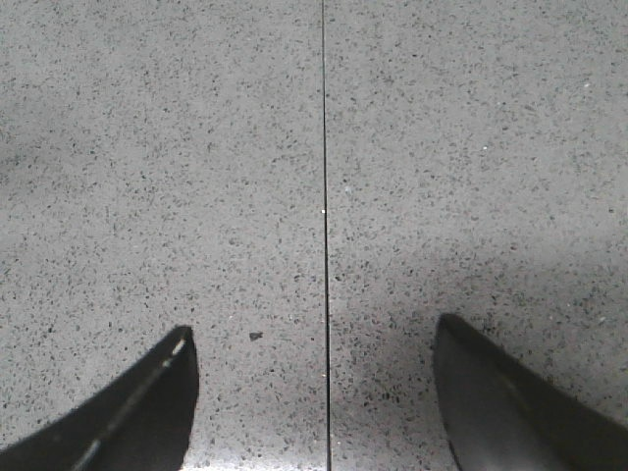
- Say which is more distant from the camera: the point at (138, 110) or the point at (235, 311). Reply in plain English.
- The point at (138, 110) is the more distant one.
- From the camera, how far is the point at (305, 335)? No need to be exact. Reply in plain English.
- About 265 millimetres.
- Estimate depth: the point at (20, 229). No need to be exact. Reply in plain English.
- That's 318 millimetres.
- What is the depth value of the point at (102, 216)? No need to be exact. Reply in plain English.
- Maybe 311 millimetres.
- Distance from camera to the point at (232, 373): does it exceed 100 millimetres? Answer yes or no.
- yes
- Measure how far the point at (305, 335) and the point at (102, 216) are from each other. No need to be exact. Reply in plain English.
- Around 153 millimetres, point to point.
